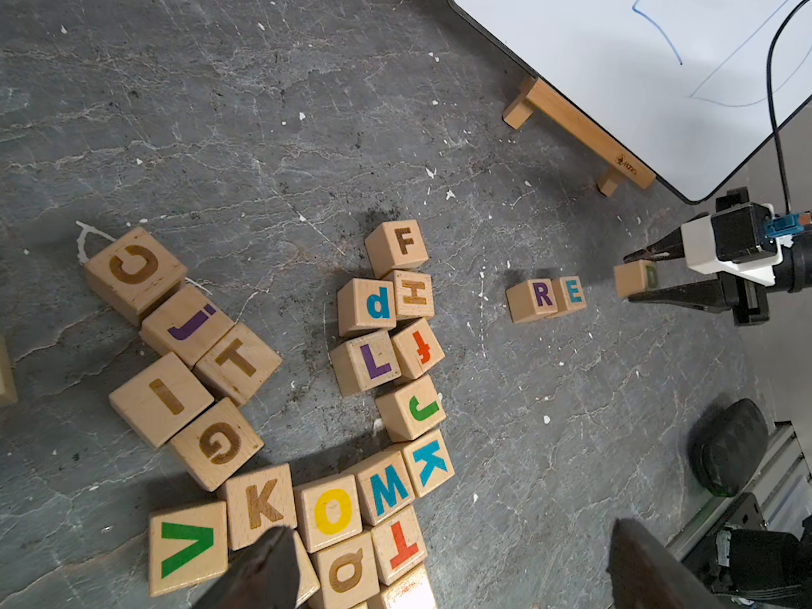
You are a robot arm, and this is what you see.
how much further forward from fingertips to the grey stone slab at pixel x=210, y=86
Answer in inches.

Approx. 10.0 inches

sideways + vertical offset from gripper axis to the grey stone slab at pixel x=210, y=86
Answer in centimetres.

15.9 centimetres left and 7.9 centimetres up

